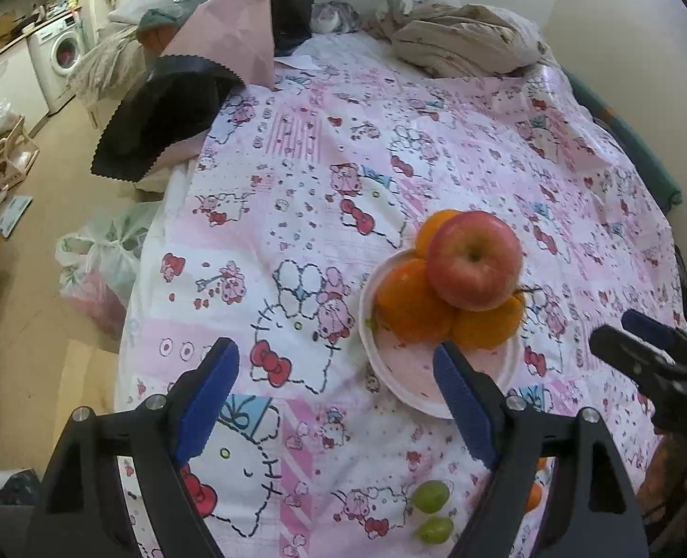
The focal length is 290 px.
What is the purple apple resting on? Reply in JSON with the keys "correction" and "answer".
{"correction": "The apple is red, not purple.", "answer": "It is resting on the orange fruits on the plate."}
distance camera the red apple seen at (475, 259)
20.3 cm
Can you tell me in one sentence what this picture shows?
A gripper with blue-padded fingers hovers over a pink and white cartoon-patterned sheet with a plate of fruit on it.
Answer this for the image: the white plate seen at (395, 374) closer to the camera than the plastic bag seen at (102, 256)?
Yes
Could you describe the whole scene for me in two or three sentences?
A plate piled with fruit sits on a sheet printed with cartoon characters and red bows, and a few small green and orange items lie nearby. Dark gripper fingers with blue pads reach in from the bottom, and another gripper is partly visible at the right. Bunched fabric lies at the far end, while plastic bags and a front-loading washing machine can be seen off to the left.
